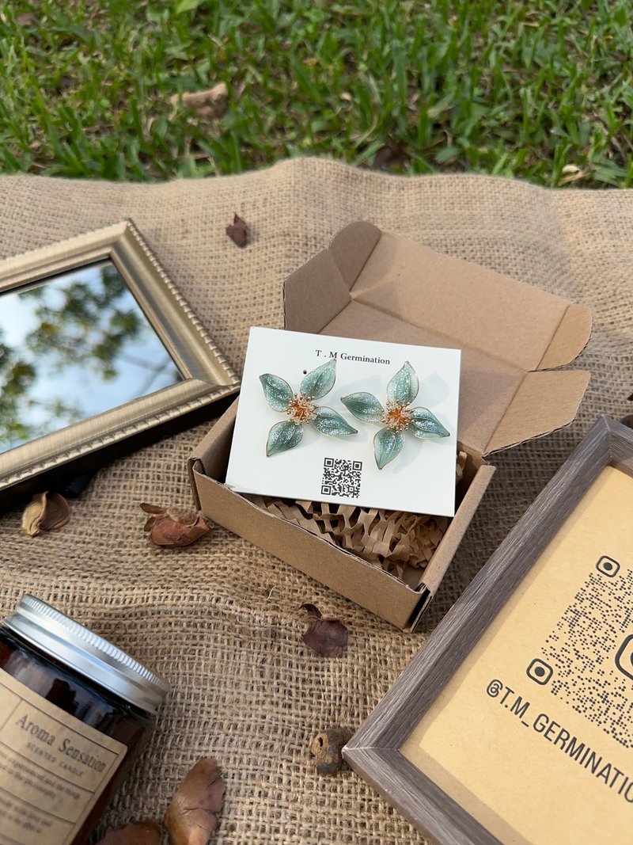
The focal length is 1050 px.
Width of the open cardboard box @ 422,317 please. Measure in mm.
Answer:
113 mm.
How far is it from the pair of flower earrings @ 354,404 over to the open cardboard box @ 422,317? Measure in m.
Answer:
0.068 m.
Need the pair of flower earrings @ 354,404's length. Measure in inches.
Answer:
2.7 in.
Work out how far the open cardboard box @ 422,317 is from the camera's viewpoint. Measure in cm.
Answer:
46.0 cm.
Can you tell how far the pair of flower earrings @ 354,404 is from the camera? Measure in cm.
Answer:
41.4 cm.
